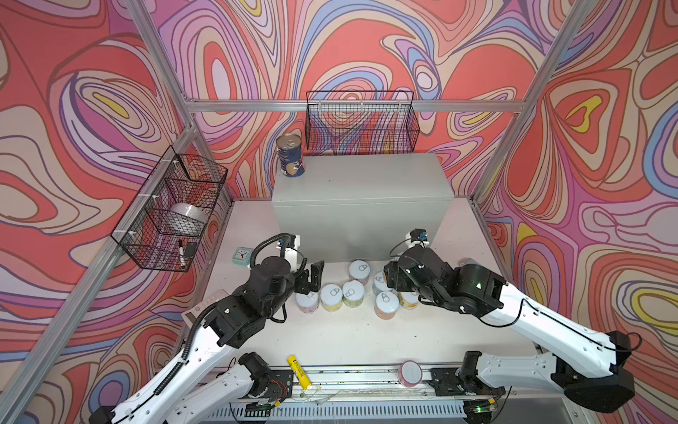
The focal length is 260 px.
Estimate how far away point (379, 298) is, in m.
0.859
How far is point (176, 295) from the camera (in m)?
0.885
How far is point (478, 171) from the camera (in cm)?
118.3
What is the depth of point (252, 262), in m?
0.481
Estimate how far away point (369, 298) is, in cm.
92.2
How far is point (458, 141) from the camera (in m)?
1.060
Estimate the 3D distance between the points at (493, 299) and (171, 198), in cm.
89.7
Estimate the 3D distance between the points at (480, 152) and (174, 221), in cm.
116.4
